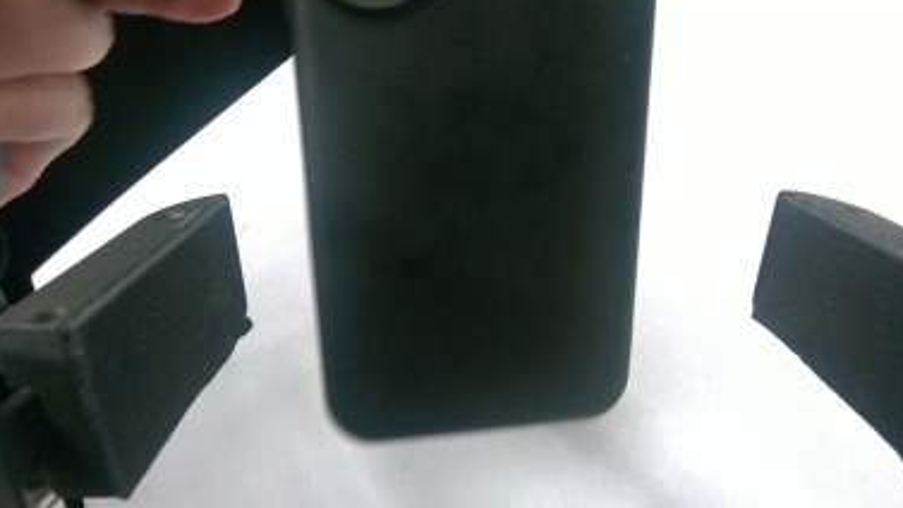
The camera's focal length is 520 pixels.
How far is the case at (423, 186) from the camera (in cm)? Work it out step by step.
True size ≈ 6.9 cm
Edges: (307, 186), (640, 186)
Size in the image = 640 - 307 = 333 px
Depth = focal length · true size / size in the image = 520 · 6.9 / 333 = 10.8 cm
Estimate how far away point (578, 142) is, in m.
0.105
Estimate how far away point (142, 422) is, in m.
0.064
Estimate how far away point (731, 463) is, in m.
0.149
